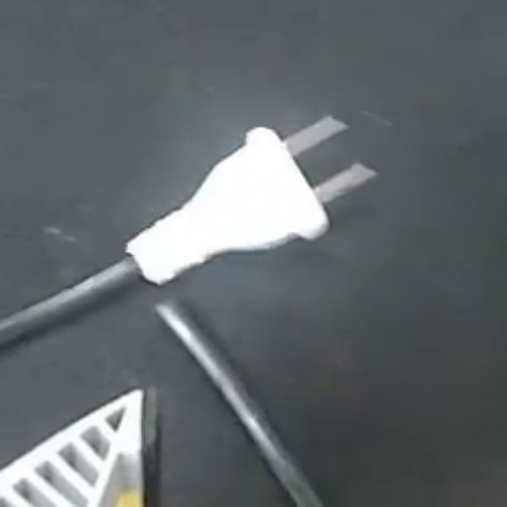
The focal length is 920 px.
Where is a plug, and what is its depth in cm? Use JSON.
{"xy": [255, 203], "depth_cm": 19.6}
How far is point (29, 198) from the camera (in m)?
0.202
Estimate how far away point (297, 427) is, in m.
0.196
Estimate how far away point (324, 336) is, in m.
0.202
